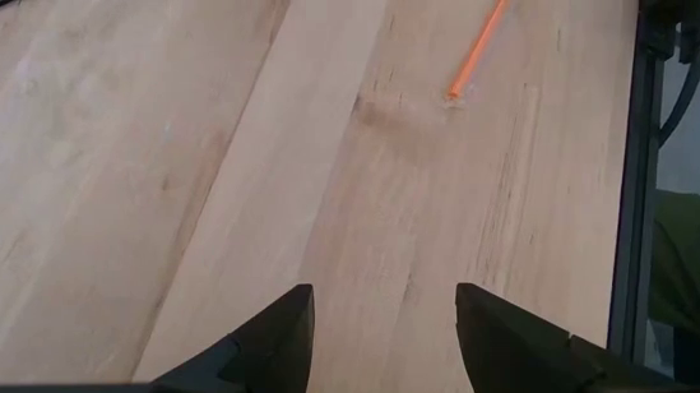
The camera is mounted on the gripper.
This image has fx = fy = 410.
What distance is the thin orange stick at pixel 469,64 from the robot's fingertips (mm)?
164 millimetres
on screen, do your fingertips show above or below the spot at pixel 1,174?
below
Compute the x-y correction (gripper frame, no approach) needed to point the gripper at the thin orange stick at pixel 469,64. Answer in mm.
right: 53 millimetres, up: 65 millimetres
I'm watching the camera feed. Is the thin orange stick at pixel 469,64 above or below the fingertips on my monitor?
above
